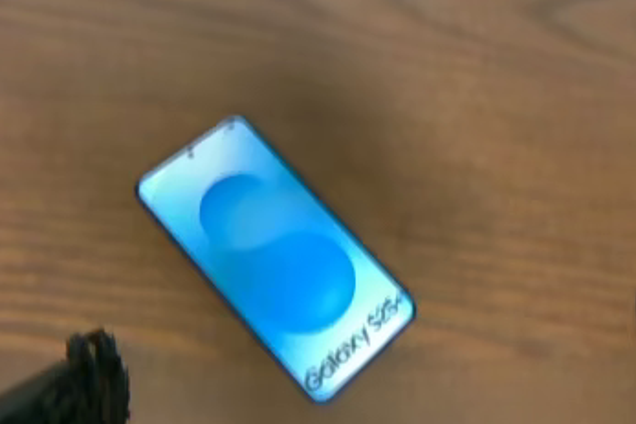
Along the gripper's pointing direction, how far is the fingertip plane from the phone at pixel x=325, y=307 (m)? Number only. 0.186
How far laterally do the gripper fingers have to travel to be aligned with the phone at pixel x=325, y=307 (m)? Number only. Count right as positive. -0.038
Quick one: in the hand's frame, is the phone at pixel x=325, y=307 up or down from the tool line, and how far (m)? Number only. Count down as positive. 0.130
